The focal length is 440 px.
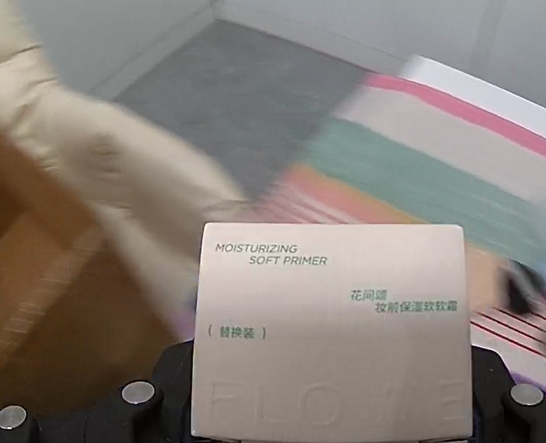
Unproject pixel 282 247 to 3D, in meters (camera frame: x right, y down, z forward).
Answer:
(0.002, 0.005, 0.082)

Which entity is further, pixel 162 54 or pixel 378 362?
pixel 162 54

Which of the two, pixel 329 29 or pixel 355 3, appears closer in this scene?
pixel 355 3

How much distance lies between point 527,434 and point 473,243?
1.238 ft

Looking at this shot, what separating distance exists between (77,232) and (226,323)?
0.28 metres

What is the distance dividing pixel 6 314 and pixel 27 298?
0.04 m

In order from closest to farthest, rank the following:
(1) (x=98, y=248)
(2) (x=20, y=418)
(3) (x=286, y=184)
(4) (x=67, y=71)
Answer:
1. (2) (x=20, y=418)
2. (1) (x=98, y=248)
3. (3) (x=286, y=184)
4. (4) (x=67, y=71)

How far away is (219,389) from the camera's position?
2.99 inches

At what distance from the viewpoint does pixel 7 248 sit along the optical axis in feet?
1.60

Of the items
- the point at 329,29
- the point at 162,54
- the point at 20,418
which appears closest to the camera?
the point at 20,418

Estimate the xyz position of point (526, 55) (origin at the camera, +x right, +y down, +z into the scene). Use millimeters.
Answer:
(596, -394, 878)

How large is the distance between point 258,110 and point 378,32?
39.4 centimetres

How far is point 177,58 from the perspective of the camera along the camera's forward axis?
1.34 meters

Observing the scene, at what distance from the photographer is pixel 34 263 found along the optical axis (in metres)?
0.47

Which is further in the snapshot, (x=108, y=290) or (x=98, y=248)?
(x=108, y=290)

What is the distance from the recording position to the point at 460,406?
70 mm

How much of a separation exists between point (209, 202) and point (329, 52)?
3.385ft

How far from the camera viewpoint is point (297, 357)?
76mm

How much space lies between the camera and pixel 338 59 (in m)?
1.27

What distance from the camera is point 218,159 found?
1.09 m

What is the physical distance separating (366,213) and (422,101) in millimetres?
190

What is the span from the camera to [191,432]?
7.8 centimetres

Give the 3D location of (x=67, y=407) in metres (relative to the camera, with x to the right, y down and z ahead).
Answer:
(-0.152, 0.136, 0.279)
